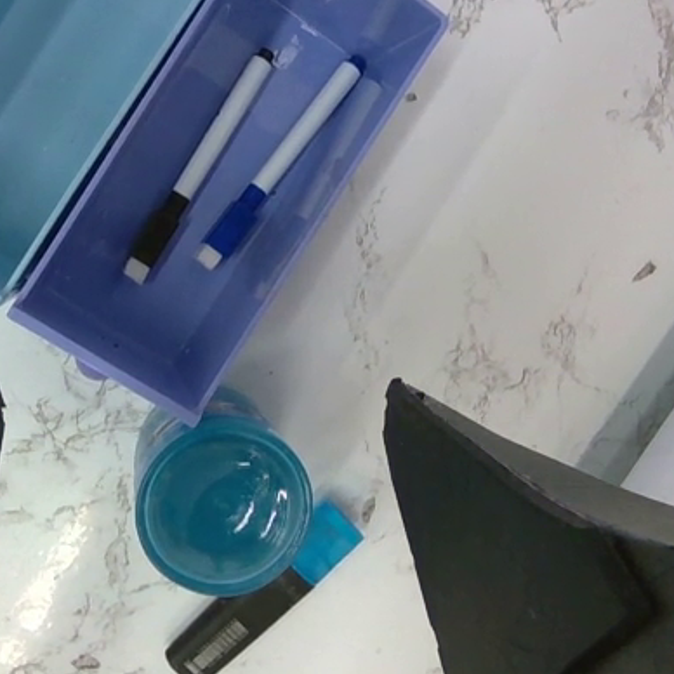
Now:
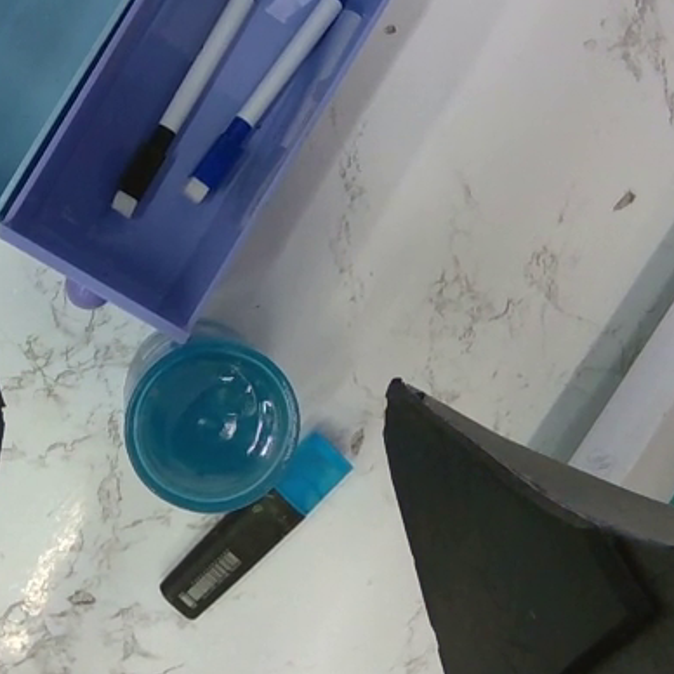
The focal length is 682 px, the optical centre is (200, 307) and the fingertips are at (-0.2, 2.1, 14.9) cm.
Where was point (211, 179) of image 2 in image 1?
[224, 247]
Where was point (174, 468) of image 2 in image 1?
[186, 551]
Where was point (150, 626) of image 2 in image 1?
out of view
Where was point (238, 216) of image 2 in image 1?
[252, 285]
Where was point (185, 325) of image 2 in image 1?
[197, 405]
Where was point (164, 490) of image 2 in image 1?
[174, 572]
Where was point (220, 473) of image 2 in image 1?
[233, 557]
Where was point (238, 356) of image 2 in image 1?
[253, 439]
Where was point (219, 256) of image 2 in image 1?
[234, 327]
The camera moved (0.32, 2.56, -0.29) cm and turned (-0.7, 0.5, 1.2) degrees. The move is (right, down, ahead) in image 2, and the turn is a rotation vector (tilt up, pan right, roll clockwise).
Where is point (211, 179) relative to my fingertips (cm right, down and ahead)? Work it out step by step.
Match in image 1: (224, 247)
Lens distortion: small
Without the rotation = (224, 247) rotated by (0.7, -0.5, -1.2) degrees = (217, 238)
Parallax in y = 238 − 179 = 59 px
Pixels from centre = 238 − 307 = -69 px
Depth = (focal length × move down − pixels from centre × move ahead) / parallax = (682 × 2.56 − (-69) × (-0.29)) / 59 = (1745.92 − 20.01) / 59 = 1725.91 / 59 = 29.3 cm
Right of the camera = (x − centre x) × depth / focal length = (211 − 200) × 29.3 / 682 = 0.5 cm
Down from the camera = (y − centre y) × depth / focal length = (179 − 307) × 29.3 / 682 = -5.5 cm
Offset = (right, down, depth) − fingertips = (0.5, -5.5, 29.3) − (-0.2, 2.1, 14.9) = (0.7, -7.6, 14.4) cm
Would the fingertips close on that exact spot? no
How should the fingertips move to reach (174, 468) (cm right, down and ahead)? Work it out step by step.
Match in image 1: (186, 551)
Lens distortion: small
Without the rotation = (186, 551) rotated by (0.7, -0.5, -1.2) degrees = (185, 542)
Parallax in y = 542 − 468 = 74 px
Pixels from centre = 542 − 307 = 235 px
Depth = (focal length × move down − pixels from centre × move ahead) / parallax = (682 × 2.56 − 235 × (-0.29)) / 74 = (1745.92 − (-68.15)) / 74 = 1814.07 / 74 = 24.5 cm
Right of the camera = (x − centre x) × depth / focal length = (174 − 200) × 24.5 / 682 = -0.9 cm
Down from the camera = (y − centre y) × depth / focal length = (468 − 307) × 24.5 / 682 = 5.8 cm
Offset = (right, down, depth) − fingertips = (-0.9, 5.8, 24.5) − (-0.2, 2.1, 14.9) = (-0.7, 3.7, 9.6) cm
Would the fingertips close on that exact spot? no
